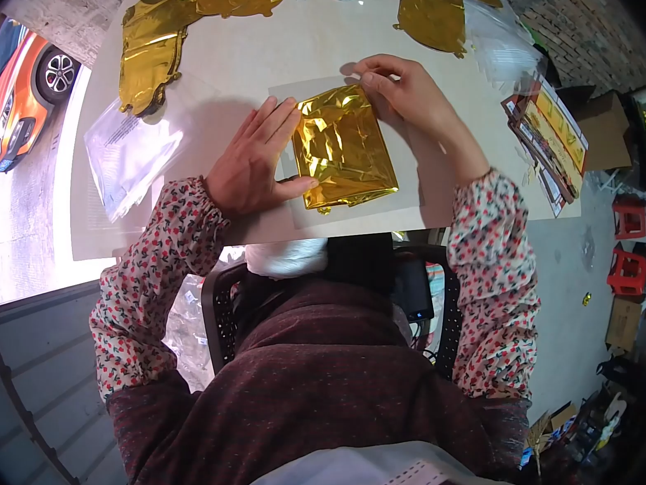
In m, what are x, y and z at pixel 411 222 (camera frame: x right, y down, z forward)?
(0.111, -0.025, 0.304)

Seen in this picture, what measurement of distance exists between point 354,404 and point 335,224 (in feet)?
0.67

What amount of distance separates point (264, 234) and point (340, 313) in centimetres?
16.5

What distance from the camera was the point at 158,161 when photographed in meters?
0.29

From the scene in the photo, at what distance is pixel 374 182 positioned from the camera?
0.935ft

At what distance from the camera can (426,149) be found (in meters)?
0.29

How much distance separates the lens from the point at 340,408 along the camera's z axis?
21.7 centimetres

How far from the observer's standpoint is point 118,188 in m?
0.28

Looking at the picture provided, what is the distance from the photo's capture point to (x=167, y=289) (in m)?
0.25

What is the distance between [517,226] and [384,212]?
0.17 meters

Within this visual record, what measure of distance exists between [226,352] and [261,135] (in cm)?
41.6

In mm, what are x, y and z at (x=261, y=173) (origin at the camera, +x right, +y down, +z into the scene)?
(-65, -73, 255)

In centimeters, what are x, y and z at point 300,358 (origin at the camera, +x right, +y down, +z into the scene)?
(-2.5, 13.3, 26.9)

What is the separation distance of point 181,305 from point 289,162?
1.17 m

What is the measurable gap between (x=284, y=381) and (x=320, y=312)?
144 millimetres

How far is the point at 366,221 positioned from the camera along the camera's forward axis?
11.95 inches

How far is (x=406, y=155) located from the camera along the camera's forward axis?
11.66 inches

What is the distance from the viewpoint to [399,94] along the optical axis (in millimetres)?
229
